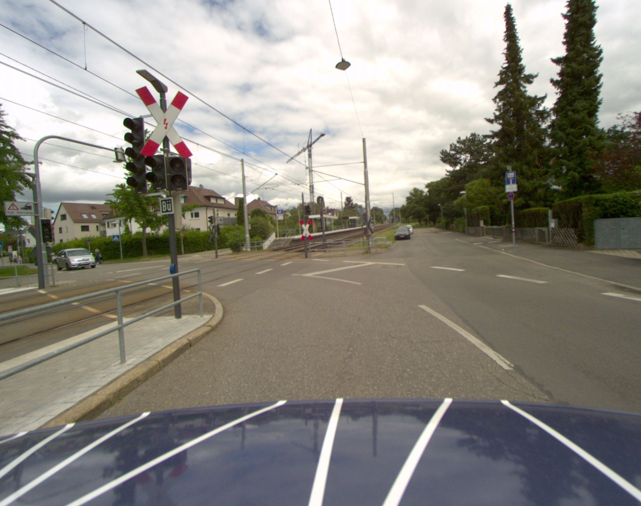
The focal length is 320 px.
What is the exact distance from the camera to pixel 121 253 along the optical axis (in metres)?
38.5

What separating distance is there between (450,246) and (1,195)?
32066 millimetres

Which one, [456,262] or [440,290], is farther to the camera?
[456,262]

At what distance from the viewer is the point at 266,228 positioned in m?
36.6

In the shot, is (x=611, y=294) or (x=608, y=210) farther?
(x=608, y=210)

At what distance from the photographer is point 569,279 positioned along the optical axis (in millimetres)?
8569

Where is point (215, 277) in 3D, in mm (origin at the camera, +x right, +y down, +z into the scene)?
(-4331, 1001, 13838)

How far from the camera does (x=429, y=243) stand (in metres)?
27.3

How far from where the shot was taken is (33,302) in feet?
34.8

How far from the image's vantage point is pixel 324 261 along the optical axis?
59.4 ft

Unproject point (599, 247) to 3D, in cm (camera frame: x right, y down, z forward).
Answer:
(1137, -22, 1238)

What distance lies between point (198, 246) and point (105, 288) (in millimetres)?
30939

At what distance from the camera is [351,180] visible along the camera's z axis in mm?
27524

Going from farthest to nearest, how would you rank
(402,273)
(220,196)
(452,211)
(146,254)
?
(220,196)
(452,211)
(146,254)
(402,273)

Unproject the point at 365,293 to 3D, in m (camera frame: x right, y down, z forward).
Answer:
(1.20, 1.05, 8.45)

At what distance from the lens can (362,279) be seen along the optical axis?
10.9 metres

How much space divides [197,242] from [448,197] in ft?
125

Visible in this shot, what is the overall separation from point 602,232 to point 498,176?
9.41 meters

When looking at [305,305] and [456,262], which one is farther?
[456,262]

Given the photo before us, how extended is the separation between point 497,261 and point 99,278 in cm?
1881

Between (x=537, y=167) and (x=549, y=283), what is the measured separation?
52.7 ft

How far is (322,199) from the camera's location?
23.6 metres

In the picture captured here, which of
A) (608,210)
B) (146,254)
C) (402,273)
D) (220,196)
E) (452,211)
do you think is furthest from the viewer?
(220,196)
